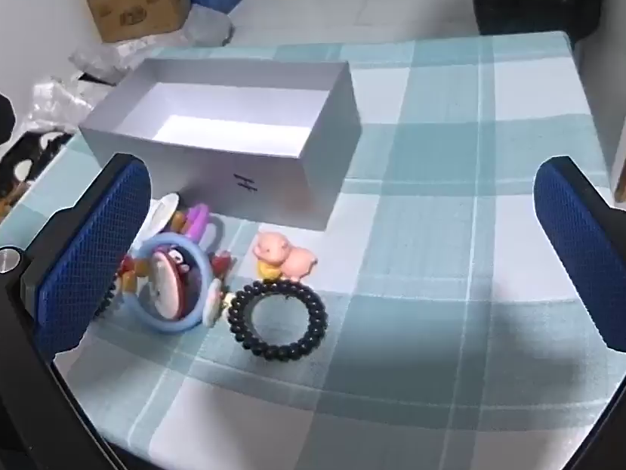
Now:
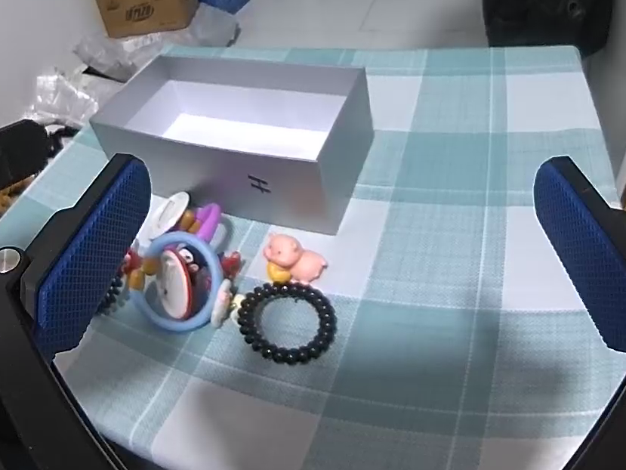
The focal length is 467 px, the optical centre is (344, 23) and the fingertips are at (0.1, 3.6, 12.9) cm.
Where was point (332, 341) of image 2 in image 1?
[323, 337]
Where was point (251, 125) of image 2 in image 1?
[238, 124]
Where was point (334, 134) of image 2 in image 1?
[317, 130]
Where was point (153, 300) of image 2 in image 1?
[146, 302]
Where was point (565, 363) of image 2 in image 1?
[558, 353]
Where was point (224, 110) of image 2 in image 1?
[212, 110]
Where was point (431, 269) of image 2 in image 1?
[422, 261]
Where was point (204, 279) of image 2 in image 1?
[194, 280]
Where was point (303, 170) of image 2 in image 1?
[288, 167]
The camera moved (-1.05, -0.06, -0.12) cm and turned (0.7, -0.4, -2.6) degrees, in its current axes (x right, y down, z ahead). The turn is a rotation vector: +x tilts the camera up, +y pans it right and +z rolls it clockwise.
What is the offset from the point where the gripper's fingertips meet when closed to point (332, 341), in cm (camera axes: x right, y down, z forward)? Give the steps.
Match in image 1: (323, 337)
Lens distortion: too large to triangulate
Depth by eye ≈ 19.6 cm
Right of the camera ≈ -0.6 cm
Down from the camera ≈ 16.0 cm
Offset = (right, down, depth) - fingertips = (-0.6, 16.0, 19.6) - (0.1, 3.6, 12.9) = (-0.7, 12.4, 6.7) cm
Between the fingers? no
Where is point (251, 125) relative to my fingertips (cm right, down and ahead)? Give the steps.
Match in image 1: (238, 124)
Lens distortion: too large to triangulate
Depth by eye ≈ 36.9 cm
Right of the camera ≈ -7.6 cm
Down from the camera ≈ 8.3 cm
Offset = (right, down, depth) - fingertips = (-7.6, 8.3, 36.9) - (0.1, 3.6, 12.9) = (-7.7, 4.7, 24.0) cm
Between the fingers? no
